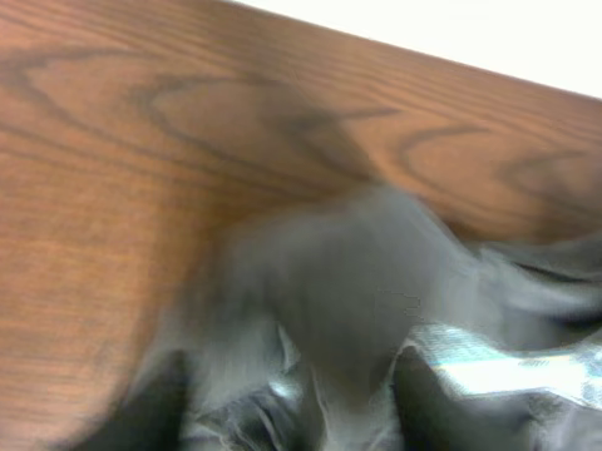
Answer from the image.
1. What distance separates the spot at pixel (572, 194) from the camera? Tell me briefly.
388 mm from the camera.
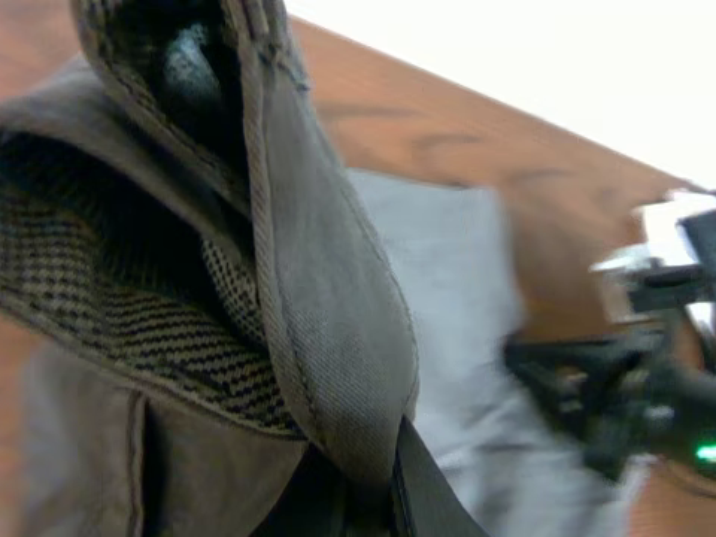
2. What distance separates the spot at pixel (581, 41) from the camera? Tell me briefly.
431 mm from the camera.
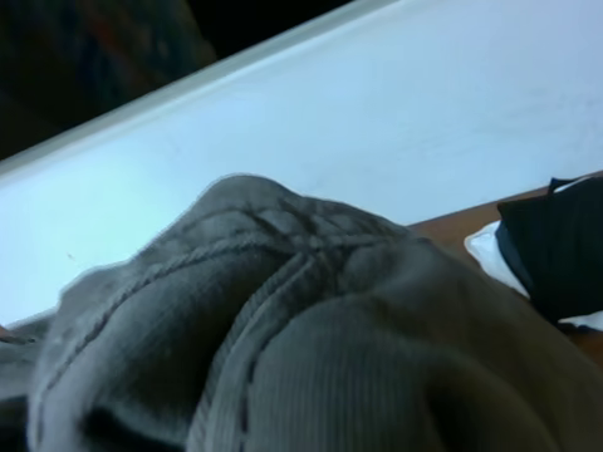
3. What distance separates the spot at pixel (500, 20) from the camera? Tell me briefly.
504 mm from the camera.
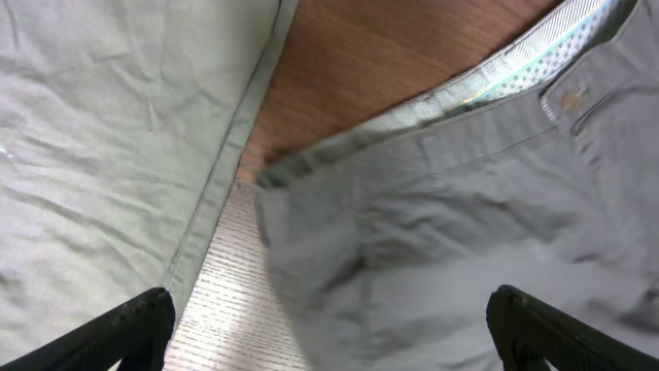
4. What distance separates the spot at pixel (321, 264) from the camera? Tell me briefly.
258 mm from the camera.
